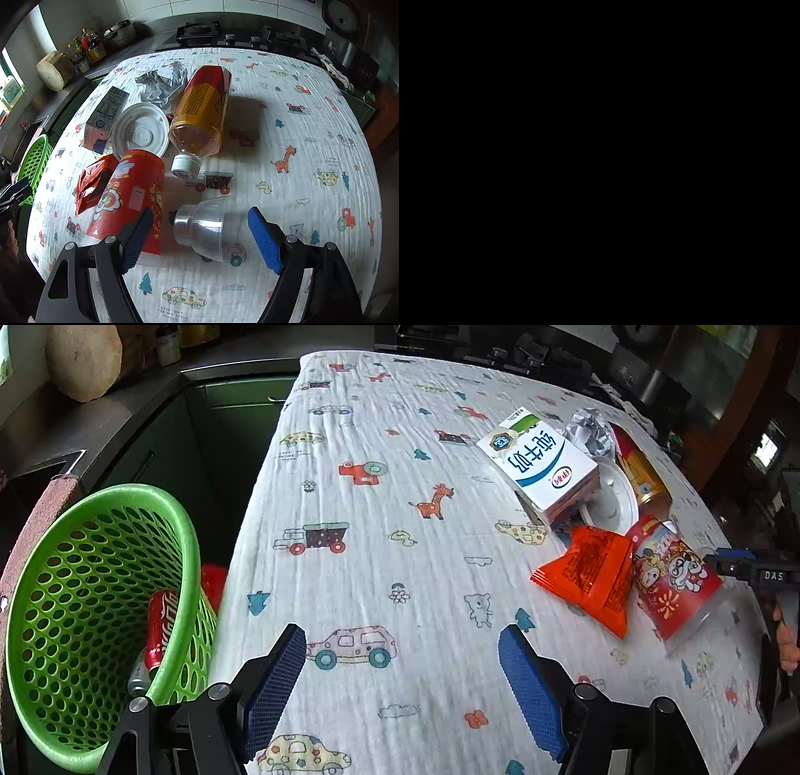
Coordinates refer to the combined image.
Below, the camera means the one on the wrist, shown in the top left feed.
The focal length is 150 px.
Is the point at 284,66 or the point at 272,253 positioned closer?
the point at 272,253

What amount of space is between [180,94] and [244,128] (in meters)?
0.108

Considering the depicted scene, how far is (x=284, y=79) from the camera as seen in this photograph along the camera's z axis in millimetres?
280

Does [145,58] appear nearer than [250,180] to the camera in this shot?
No

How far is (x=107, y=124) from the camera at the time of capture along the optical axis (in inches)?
7.22

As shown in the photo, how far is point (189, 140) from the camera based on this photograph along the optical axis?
164 millimetres

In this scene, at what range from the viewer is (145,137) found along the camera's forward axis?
0.204m

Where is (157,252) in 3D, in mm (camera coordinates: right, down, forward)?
(-34, 69, 110)

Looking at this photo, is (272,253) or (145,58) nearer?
(272,253)

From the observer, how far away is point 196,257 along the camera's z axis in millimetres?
152

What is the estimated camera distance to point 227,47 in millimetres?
424

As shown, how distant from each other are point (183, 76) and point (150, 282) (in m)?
0.285

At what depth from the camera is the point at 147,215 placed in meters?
0.098

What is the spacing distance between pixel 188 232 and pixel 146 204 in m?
0.044

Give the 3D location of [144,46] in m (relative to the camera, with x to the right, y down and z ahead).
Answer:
(-0.287, -0.643, 0.573)

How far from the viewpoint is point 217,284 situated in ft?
0.441

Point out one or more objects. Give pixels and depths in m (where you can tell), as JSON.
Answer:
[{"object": "red paper cup", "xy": [132, 196], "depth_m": 0.123}, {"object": "stove", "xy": [197, 32]}, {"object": "printed tablecloth", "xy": [299, 139], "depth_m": 0.201}, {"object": "tea bottle", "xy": [202, 112], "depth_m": 0.160}, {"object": "clear plastic cup", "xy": [207, 234]}, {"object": "white lid", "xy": [139, 132], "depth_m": 0.207}]

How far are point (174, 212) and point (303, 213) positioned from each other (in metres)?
0.164
